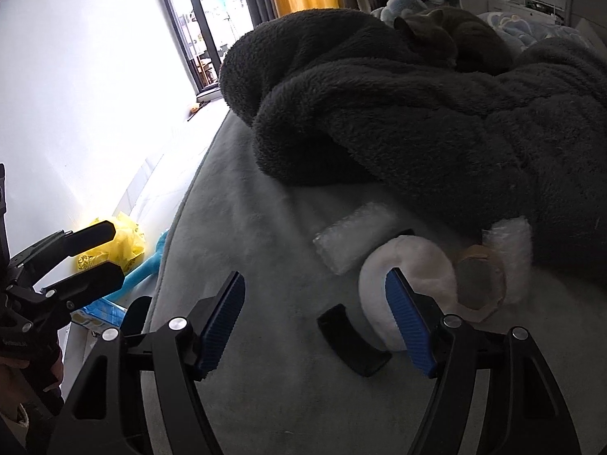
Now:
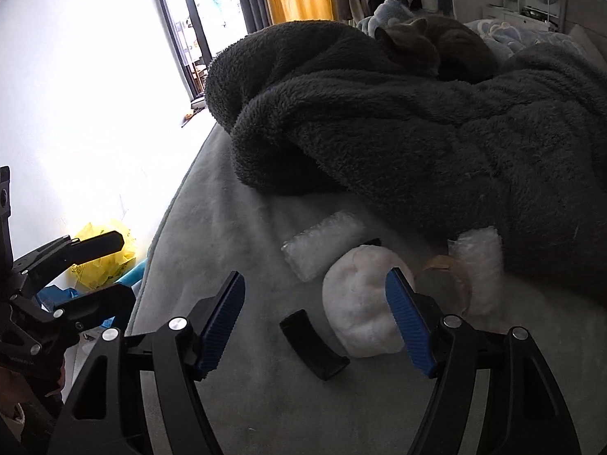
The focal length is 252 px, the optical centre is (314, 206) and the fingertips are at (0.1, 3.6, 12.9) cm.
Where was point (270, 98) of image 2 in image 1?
[298, 84]
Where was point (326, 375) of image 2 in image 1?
[368, 371]
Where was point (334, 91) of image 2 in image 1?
[366, 78]
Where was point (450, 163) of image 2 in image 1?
[481, 153]
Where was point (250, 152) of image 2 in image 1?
[275, 140]
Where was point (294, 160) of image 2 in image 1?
[318, 151]
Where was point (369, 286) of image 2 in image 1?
[414, 278]
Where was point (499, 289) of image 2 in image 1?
[528, 279]
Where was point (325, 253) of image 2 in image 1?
[359, 245]
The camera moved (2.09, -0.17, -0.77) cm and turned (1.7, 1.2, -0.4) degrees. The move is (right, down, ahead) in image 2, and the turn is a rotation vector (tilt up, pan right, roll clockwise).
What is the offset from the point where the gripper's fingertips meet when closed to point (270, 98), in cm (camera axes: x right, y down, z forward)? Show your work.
In image 1: (298, 84)
Lens distortion: too large to triangulate
Estimated depth: about 19.5 cm
Right of the camera: about -3.7 cm
Down from the camera: about -9.0 cm
Offset = (right, down, depth) - fingertips = (-3.7, -9.0, 19.5) - (0.1, 3.6, 12.9) = (-3.8, -12.6, 6.6) cm
Is that point where the fingertips would close? no
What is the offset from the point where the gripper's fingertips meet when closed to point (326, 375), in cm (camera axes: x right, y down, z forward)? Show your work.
In image 1: (368, 371)
Lens distortion: too large to triangulate
Estimated depth: about 13.0 cm
Right of the camera: about 0.7 cm
Down from the camera: about 10.4 cm
Offset = (right, down, depth) - fingertips = (0.7, 10.4, 13.0) - (0.1, 3.6, 12.9) = (0.6, 6.8, 0.1) cm
Is that point where the fingertips would close? no
